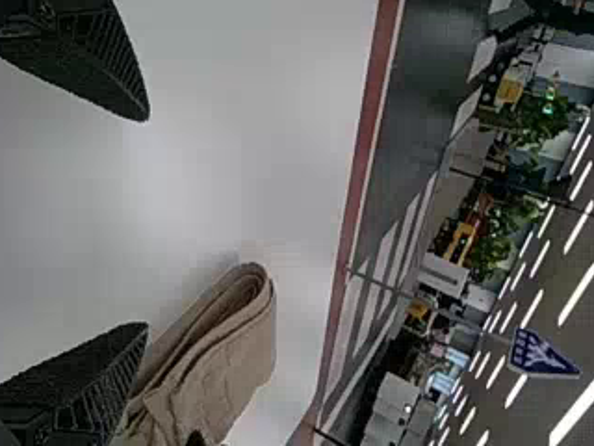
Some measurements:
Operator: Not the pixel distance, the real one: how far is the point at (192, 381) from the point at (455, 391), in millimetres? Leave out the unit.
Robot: 9962
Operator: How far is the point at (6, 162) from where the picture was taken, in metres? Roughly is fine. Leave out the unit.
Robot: 0.20
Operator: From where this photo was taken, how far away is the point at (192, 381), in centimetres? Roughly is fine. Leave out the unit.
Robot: 37
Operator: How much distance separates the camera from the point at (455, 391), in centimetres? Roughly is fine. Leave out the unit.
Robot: 889
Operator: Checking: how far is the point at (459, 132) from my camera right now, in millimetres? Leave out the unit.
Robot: 6414
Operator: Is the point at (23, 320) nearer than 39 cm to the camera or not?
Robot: Yes
